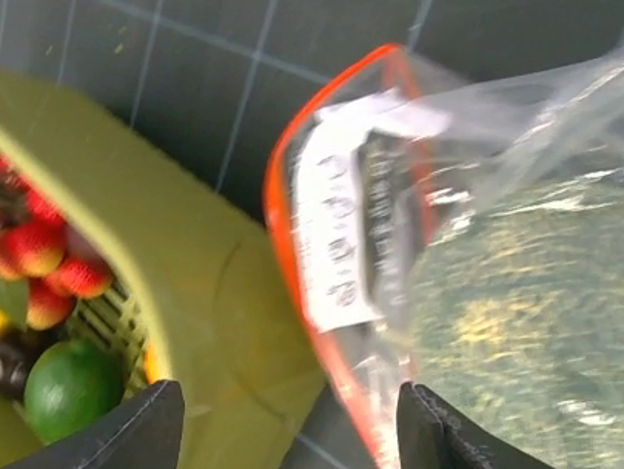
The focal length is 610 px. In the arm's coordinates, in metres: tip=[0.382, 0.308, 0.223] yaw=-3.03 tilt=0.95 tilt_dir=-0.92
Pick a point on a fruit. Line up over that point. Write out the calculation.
Fruit: pixel (74, 383)
Where the gripper would land: (447, 347)
Error right in the picture ~ -0.295 m
Error up in the picture ~ -0.055 m
Picture right, in the arm's axes = (cos(yaw), sin(yaw)) = (cos(-3.03), sin(-3.03)) = (-0.994, -0.111)
Picture up, in the arm's axes = (-sin(yaw), cos(yaw)) = (0.111, -0.994)
Move = error right * picture right + error up * picture up = -0.295 * (-0.994, -0.111) + (-0.055) * (0.111, -0.994) = (0.287, 0.087) m
Target = tip + move = (0.382, 0.308) + (0.287, 0.087) = (0.669, 0.395) m
Length of the move = sqrt(0.287**2 + 0.087**2) = 0.300 m
Lined up before the move (within 0.02 m)? 0.300 >= 0.02, so no
